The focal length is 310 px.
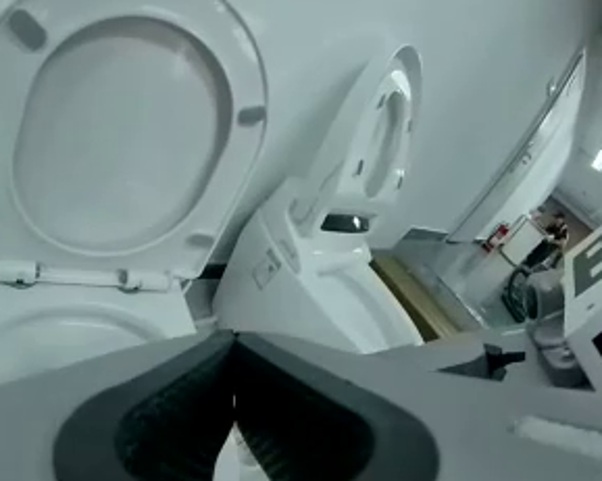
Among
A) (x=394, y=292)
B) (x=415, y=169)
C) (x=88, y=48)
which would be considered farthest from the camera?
(x=394, y=292)

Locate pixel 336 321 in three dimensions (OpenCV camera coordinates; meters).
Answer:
(0.081, 0.183, 0.723)

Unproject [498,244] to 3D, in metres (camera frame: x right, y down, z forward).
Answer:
(2.809, 0.132, 4.333)

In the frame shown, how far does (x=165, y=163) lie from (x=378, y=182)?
72.4cm

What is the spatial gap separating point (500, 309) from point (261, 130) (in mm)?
2712

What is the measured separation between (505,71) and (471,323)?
4.306 ft

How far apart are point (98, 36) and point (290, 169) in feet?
2.467

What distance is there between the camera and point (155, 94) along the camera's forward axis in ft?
0.940

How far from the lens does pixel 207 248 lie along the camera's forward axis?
0.464 meters

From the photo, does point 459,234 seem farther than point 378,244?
Yes

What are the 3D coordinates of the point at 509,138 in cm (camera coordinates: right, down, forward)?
(152.6, -66.4, 207.4)

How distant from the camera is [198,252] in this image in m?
0.462

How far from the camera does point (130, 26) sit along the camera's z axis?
0.220 m

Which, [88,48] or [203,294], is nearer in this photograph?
[88,48]

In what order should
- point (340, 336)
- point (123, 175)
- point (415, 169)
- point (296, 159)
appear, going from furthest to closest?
1. point (415, 169)
2. point (296, 159)
3. point (340, 336)
4. point (123, 175)

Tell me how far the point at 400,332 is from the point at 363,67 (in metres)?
0.764

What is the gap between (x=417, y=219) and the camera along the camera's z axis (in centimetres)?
196.7

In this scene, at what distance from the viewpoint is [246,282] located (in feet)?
2.876

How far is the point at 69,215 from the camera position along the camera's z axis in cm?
30.8

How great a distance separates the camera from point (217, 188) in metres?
0.403

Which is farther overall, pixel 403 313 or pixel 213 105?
pixel 403 313

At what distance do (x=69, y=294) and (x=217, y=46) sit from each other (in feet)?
1.269

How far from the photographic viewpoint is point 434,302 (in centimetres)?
175.5
